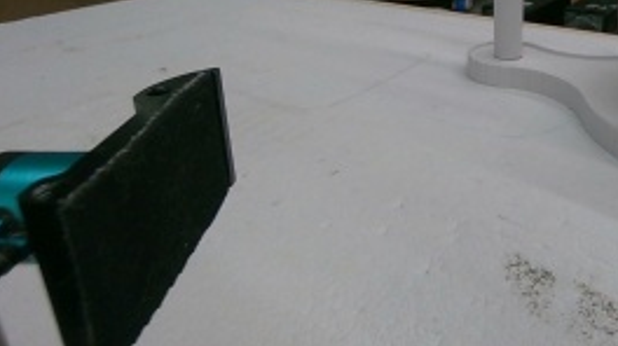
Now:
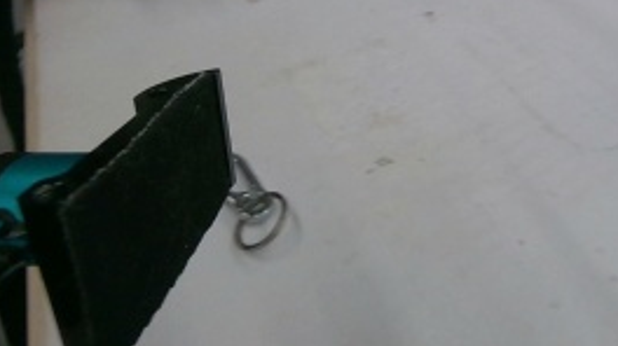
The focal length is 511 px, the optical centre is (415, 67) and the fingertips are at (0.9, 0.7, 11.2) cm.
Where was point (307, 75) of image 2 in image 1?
[13, 130]
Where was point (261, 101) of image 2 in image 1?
out of view
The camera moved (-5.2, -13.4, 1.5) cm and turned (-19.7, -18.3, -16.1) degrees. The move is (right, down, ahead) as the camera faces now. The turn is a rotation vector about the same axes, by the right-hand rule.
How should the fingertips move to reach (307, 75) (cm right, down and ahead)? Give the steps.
Same point in image 1: (13, 130)
Lens distortion: small
With the camera's turn undone = (13, 130) rotated by (19.7, 18.3, 16.1) degrees = (239, -123)
Disparity in y = -123 − 75 = -198 px
Pixels from centre = -123 − 67 = -190 px
Depth = (focal length × move down − pixels from centre × move ahead) ÷ disparity = (511 × (-13.4) − (-190) × 1.5) ÷ (-198) = (-6847.4 − (-285)) ÷ (-198) = -6562.4 ÷ (-198) = 33.1 cm
Right of the camera = (x − centre x) × depth ÷ focal length = (307 − 415) × 33.1 ÷ 511 = -7.0 cm
Down from the camera = (y − centre y) × depth ÷ focal length = (75 − 67) × 33.1 ÷ 511 = 0.5 cm
From the fingertips = (right, down, depth) − fingertips = (-7.0, 0.5, 33.1) − (0.9, 0.7, 11.2) = (-7.9, -0.2, 21.9) cm
Between the fingers? no
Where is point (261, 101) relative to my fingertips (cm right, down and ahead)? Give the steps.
Same point in image 1: out of view, so can't triangulate
Depth by eye ≈ 31.2 cm
Right of the camera = (x − centre x) × depth ÷ focal length = (261 − 415) × 31.2 ÷ 511 = -9.4 cm
Down from the camera = (y − centre y) × depth ÷ focal length = (101 − 67) × 31.2 ÷ 511 = 2.1 cm
From the fingertips = (right, down, depth) − fingertips = (-9.4, 2.1, 31.2) − (0.9, 0.7, 11.2) = (-10.3, 1.4, 20.0) cm
Between the fingers? no
